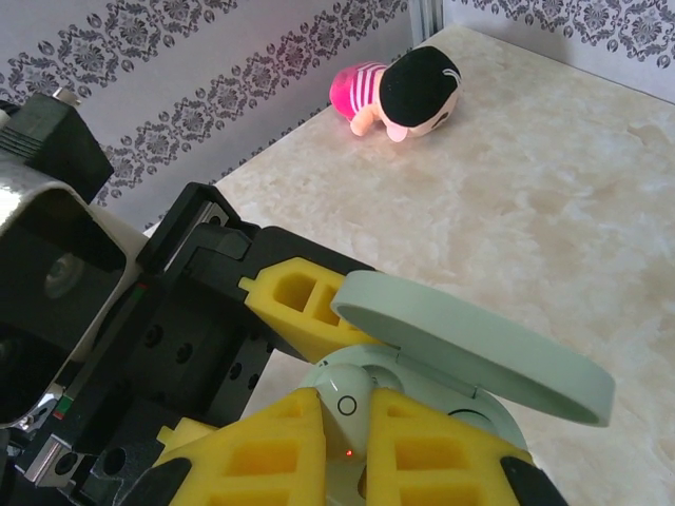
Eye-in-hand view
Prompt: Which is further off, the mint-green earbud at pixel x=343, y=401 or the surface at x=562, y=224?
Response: Probably the surface at x=562, y=224.

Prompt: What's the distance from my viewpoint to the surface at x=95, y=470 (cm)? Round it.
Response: The depth is 10cm.

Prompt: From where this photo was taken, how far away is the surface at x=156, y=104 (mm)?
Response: It's about 553mm away.

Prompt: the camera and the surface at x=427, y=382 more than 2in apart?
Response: yes

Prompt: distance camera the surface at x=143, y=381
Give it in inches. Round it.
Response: The surface at x=143, y=381 sits about 4in away.

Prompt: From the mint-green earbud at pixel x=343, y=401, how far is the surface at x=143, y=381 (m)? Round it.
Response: They're about 0.06m apart.

